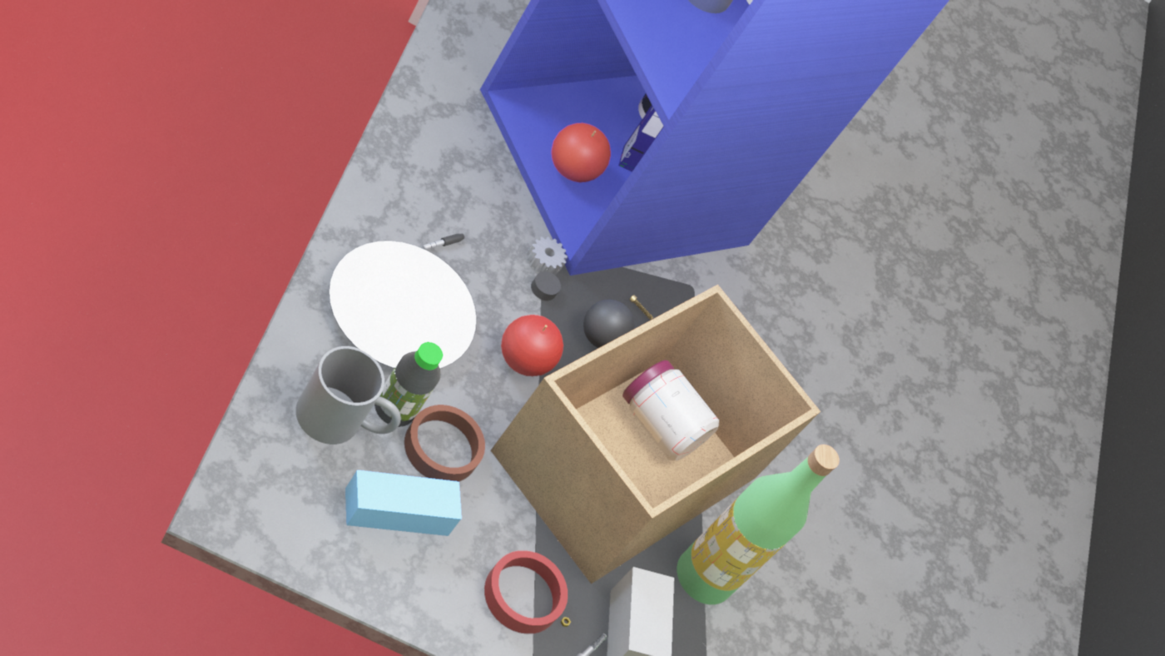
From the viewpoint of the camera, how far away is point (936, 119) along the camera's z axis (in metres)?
2.991

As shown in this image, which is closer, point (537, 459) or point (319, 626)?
point (537, 459)

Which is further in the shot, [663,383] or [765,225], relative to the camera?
[765,225]

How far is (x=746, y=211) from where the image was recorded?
8.448 ft

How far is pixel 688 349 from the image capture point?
96.36 inches

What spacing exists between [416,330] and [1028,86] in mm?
1255

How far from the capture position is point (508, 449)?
7.526ft

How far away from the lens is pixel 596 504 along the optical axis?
2212mm

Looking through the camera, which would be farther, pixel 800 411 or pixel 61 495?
pixel 61 495

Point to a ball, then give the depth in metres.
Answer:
(607, 322), 2.425 metres

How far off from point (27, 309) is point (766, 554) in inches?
58.88

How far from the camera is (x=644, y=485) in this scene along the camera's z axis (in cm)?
238.1

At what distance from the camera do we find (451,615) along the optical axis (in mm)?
2179

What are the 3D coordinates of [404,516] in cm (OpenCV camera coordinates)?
(-19.9, 21.1, 218.2)

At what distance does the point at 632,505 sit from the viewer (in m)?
2.164

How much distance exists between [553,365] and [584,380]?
0.090 meters

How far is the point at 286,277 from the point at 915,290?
3.908ft

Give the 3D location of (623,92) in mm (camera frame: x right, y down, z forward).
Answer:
(58, -329, 2723)

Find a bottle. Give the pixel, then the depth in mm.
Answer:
(752, 529), 2196 mm
